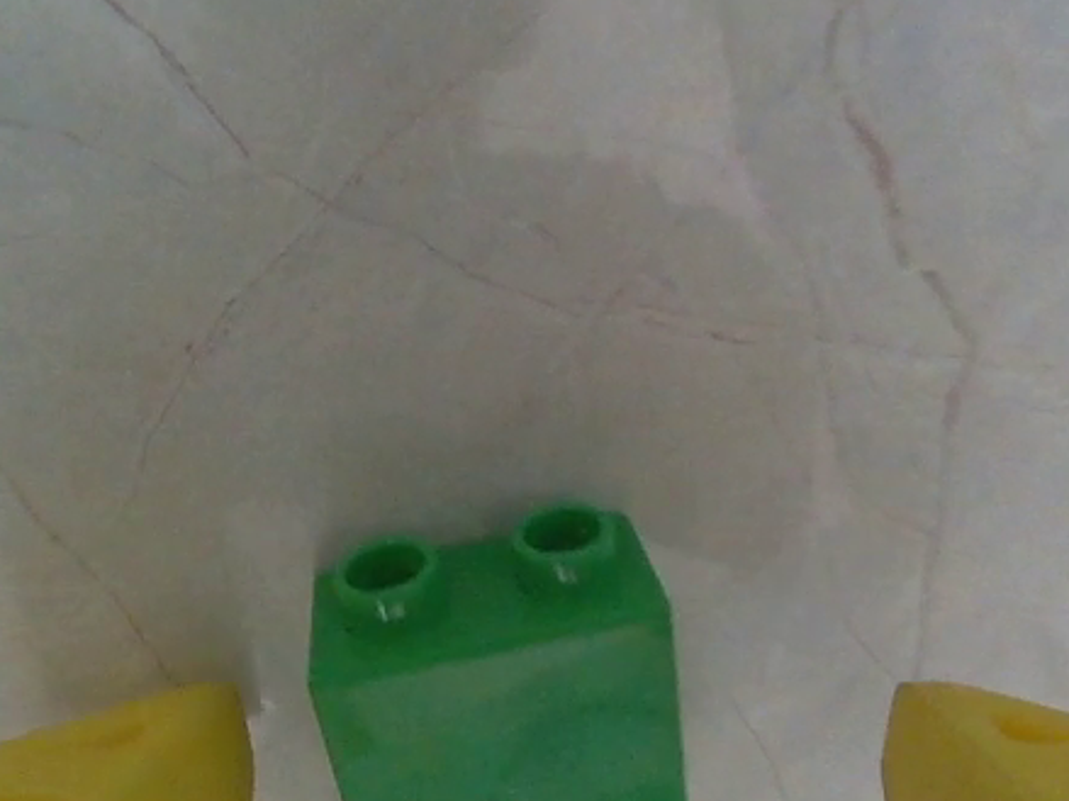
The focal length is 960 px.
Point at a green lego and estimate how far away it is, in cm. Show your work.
Pixel: (495, 748)
Endpoints: (333, 766), (679, 694)
Span in pixels = √((679 − 333)² + (766 − 694)²) = 353 px
Actual span ≈ 3.1 cm
Distance from the camera = focal length × actual span ÷ span in pixels = 960 × 3.1 ÷ 353 = 8.4 cm
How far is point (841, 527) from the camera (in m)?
0.102
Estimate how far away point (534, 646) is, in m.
0.081
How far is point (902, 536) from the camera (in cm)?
10.4
